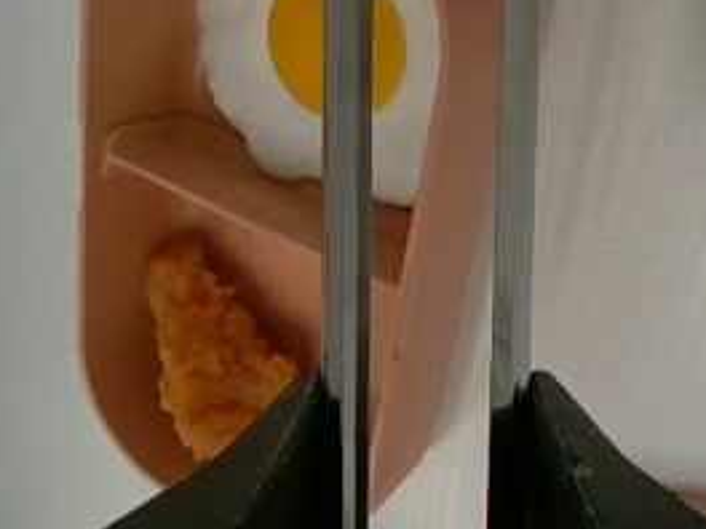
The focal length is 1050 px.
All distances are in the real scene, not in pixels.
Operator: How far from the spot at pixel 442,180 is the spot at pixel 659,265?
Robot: 2.3 in
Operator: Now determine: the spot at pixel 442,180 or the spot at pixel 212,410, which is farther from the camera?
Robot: the spot at pixel 212,410
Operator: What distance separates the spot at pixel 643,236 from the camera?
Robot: 9.7 in
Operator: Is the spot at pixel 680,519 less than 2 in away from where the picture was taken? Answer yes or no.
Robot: no
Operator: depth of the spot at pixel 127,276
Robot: 12.3 in
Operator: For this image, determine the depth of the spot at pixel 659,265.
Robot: 9.7 in
